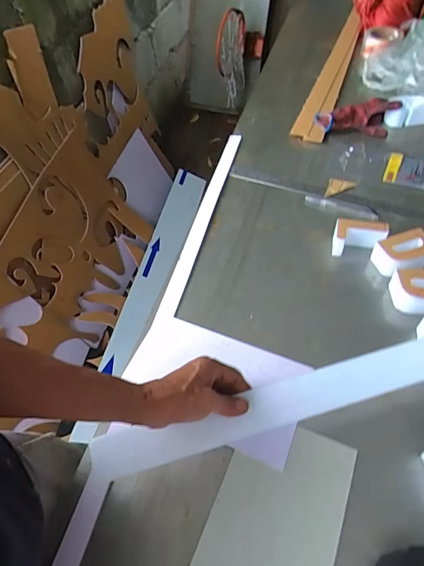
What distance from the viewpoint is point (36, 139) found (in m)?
1.197

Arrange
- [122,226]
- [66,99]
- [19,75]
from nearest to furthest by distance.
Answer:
[19,75] → [66,99] → [122,226]

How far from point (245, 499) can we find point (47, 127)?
1218 mm

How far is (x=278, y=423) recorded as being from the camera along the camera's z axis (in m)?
0.457

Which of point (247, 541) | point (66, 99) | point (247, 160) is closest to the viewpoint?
point (247, 541)

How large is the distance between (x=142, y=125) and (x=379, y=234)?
151.6cm

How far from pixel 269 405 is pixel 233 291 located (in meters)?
0.213

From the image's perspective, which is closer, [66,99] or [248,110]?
[248,110]

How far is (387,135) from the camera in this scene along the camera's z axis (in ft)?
2.929

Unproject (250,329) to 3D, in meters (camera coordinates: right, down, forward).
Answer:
(0.059, 0.070, 0.585)

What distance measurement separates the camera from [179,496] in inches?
17.98

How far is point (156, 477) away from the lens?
1.545ft

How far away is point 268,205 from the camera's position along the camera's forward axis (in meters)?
0.760

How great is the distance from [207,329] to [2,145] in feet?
2.954

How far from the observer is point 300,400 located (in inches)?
18.23

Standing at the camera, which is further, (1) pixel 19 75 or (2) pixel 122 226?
(2) pixel 122 226

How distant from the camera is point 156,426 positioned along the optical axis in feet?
1.390

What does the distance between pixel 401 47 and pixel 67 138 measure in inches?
40.99

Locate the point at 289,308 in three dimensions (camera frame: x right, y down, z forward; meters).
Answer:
(0.121, 0.039, 0.600)

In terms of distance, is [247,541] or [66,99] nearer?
[247,541]

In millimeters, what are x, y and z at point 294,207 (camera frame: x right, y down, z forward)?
(160, -146, 751)

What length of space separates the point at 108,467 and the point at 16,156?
3.361ft

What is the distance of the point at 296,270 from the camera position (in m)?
0.644
